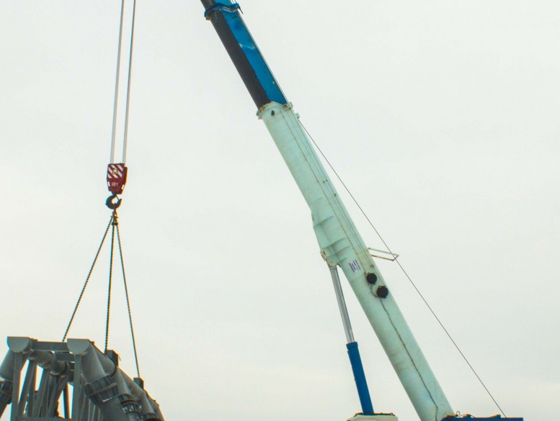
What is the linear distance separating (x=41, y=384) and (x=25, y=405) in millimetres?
379

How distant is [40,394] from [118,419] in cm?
144

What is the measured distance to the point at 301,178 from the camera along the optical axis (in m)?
17.5

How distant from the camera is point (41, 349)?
11.8 m

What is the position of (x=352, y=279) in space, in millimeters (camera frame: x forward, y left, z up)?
(17034, -1594, -1506)

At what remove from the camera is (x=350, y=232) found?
56.5 feet

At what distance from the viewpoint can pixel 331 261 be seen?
57.0ft

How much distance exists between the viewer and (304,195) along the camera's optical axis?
17607 millimetres

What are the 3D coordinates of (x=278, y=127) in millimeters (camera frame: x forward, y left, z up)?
(17820, 29, 1864)

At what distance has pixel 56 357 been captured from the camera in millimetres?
11809

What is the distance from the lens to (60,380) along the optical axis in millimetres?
11979

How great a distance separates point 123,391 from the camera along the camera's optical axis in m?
11.5

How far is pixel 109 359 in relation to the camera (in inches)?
483

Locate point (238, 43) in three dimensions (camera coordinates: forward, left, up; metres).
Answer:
(18.16, 0.96, 3.81)
